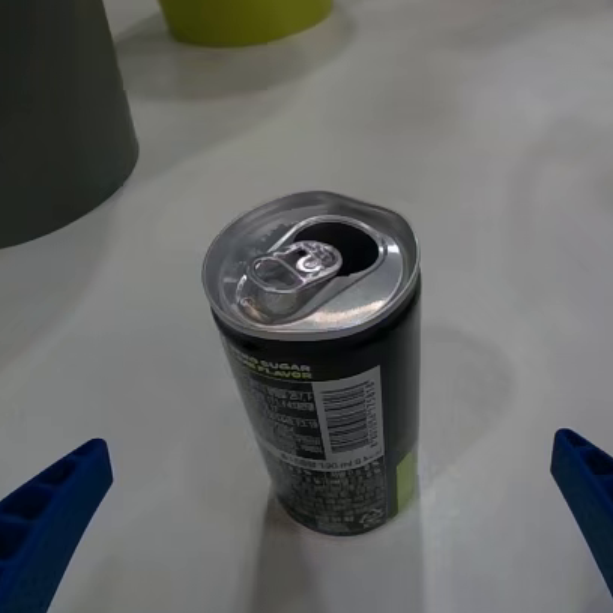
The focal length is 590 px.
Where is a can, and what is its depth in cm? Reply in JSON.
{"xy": [317, 323], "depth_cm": 13.0}
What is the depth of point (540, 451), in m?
0.215
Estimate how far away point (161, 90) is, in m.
0.456
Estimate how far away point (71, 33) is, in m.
0.300
